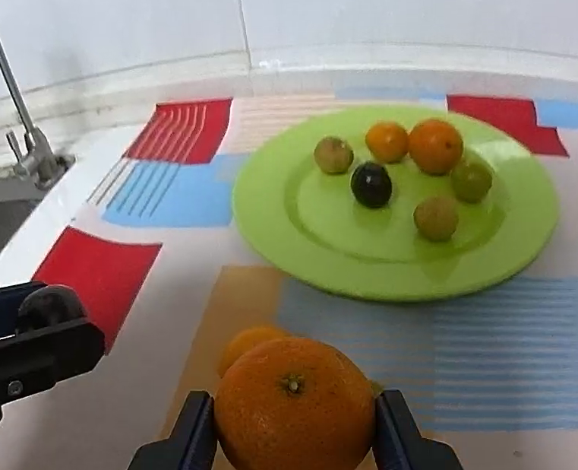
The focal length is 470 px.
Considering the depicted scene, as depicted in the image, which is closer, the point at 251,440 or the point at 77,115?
the point at 251,440

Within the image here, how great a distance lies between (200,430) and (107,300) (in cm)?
20.6

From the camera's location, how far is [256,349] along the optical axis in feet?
0.361

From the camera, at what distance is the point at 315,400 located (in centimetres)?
9.4

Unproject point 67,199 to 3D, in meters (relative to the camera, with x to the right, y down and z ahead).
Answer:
(-0.200, -0.035, 0.388)

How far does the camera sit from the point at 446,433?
18.5cm

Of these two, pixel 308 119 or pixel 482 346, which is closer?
pixel 482 346

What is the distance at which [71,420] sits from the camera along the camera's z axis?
211mm

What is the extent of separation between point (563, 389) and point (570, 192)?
0.173 meters

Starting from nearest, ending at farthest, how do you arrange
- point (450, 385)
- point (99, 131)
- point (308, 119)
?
1. point (450, 385)
2. point (308, 119)
3. point (99, 131)

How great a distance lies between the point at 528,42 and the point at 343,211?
0.259m

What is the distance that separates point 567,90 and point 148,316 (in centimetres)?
40.8

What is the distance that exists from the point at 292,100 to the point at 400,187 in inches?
6.26

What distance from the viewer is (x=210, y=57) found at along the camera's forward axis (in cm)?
44.4

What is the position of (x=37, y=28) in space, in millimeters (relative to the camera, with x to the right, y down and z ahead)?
(-283, -240, 439)

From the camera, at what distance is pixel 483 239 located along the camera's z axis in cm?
26.3

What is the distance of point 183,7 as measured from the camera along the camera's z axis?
1.350 ft

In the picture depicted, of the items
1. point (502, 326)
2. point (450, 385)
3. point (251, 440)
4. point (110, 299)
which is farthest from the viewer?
point (110, 299)

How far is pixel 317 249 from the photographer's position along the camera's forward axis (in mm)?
270

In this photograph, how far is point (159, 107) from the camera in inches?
18.12

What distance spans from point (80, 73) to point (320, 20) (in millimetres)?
274

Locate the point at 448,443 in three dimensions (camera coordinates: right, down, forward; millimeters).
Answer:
(70, 89, 181)

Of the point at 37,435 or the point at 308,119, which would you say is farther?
the point at 308,119
